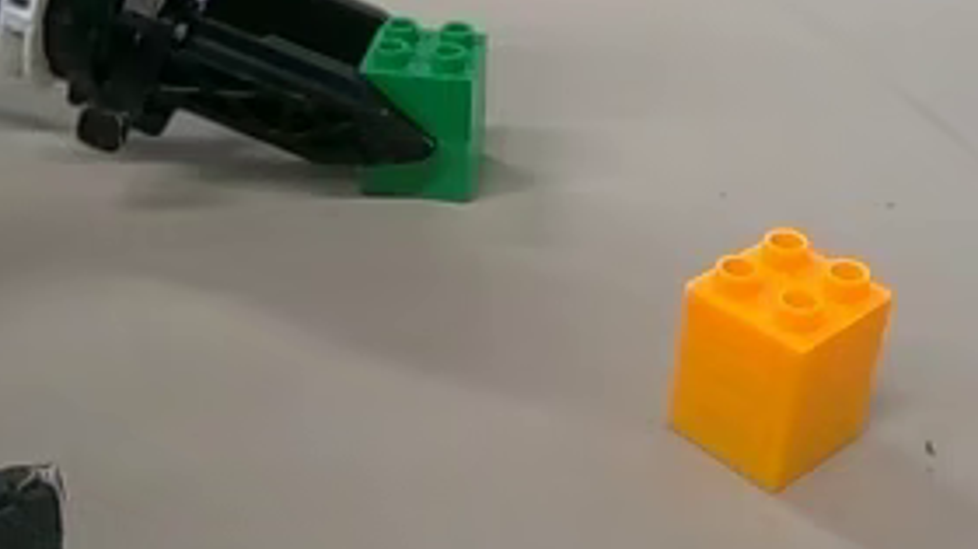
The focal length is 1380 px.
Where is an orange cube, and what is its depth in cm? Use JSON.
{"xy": [784, 326], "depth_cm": 27.9}
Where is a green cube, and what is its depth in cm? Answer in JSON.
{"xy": [427, 71], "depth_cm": 36.9}
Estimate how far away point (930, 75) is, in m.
0.454
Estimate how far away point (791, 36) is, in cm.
47.5
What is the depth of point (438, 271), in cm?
35.2
